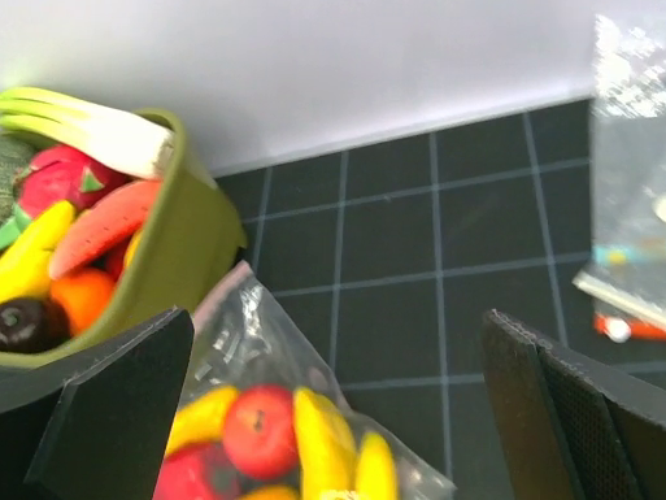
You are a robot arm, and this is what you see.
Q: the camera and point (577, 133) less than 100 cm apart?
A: yes
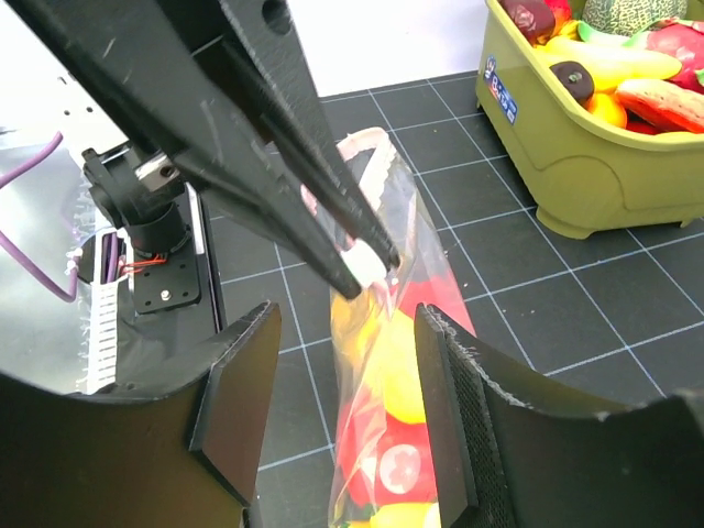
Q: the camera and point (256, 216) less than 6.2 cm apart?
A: no
